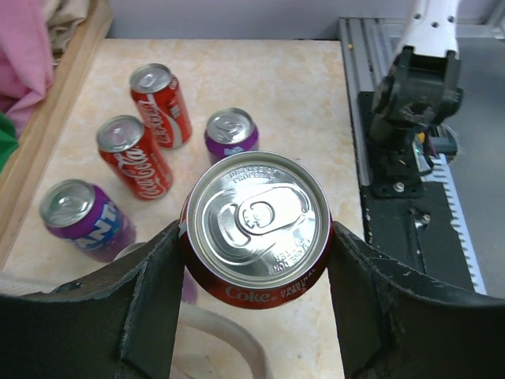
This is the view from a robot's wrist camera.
Prompt: Seen by the camera, which item is not farther left, the purple can at (77, 212) or the red can at (156, 95)?
Response: the red can

Prompt: To reach the red can at (156, 95) starting at the purple can at (77, 212), which would be the wrong way to move in the image, right or left?
Response: left

